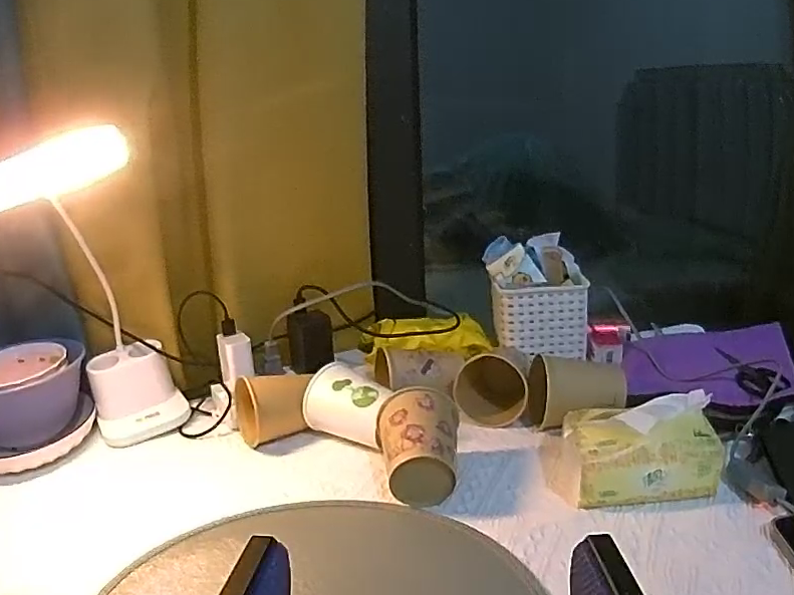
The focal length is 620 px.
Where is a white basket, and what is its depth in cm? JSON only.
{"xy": [535, 319], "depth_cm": 64.4}
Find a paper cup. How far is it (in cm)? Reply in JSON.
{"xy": [418, 427], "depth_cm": 48.5}
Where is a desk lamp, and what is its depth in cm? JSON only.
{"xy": [139, 400], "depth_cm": 61.6}
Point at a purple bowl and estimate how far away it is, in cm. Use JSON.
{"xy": [16, 418], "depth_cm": 51.3}
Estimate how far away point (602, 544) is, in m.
0.111
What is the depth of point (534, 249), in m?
0.659
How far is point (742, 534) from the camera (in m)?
0.413
